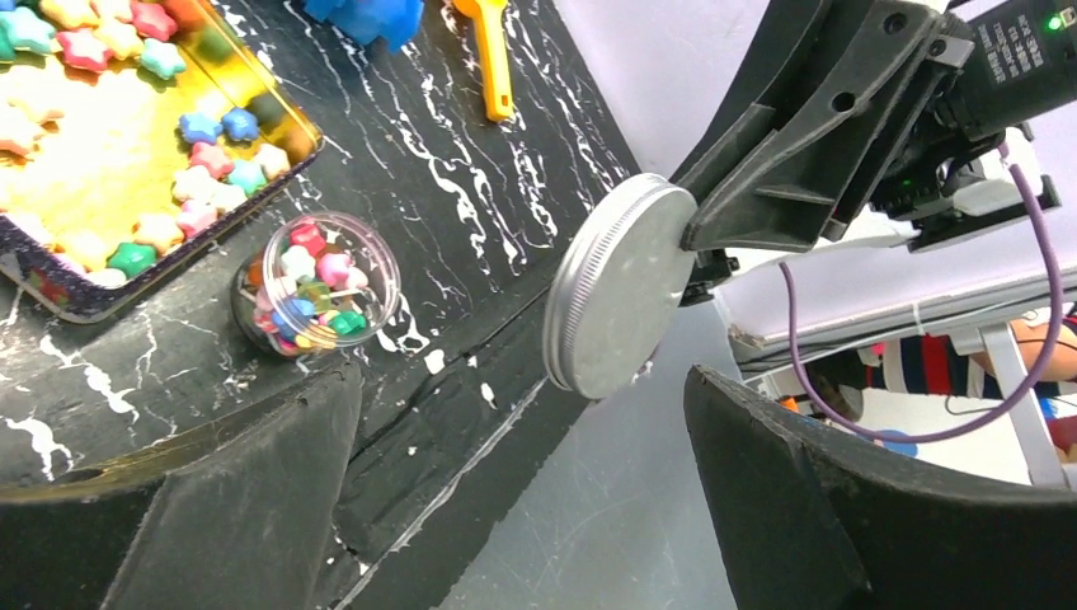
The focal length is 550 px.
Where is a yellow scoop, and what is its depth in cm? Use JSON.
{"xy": [492, 56], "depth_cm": 56.0}
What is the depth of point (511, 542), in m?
0.442
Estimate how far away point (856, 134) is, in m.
0.224
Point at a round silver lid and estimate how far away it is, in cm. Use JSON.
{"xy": [626, 266], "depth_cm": 17.7}
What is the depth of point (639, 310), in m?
0.199
